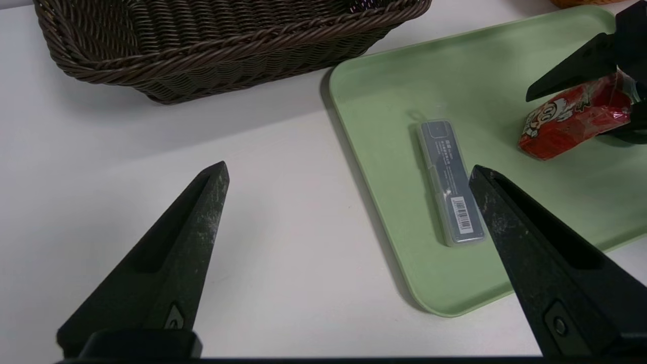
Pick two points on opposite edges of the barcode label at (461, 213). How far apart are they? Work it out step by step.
Physical span ≈ 3.4 cm
Opposite edges: (457, 197), (467, 233)
Span in the image = √((467 − 457)² + (233 − 197)²) = 37 px
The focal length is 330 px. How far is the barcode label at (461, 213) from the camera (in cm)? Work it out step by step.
Distance from the camera = focal length × physical span / span in the image = 330 × 3.4 / 37 = 30.3 cm
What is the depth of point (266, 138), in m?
0.323
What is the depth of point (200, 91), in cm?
31.2
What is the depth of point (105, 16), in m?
0.288
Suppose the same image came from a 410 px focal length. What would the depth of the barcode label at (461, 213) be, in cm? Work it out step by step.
Distance from the camera = focal length × physical span / span in the image = 410 × 3.4 / 37 = 37.7 cm
